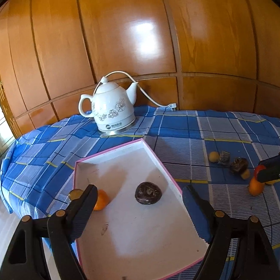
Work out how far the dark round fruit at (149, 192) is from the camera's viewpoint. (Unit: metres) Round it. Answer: 0.21
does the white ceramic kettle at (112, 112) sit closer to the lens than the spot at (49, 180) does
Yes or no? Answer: no
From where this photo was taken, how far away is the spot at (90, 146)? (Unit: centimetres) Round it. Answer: 42
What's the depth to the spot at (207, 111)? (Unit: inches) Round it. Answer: 20
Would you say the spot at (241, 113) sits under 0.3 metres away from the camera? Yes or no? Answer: no
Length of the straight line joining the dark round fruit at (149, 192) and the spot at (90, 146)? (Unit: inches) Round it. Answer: 11
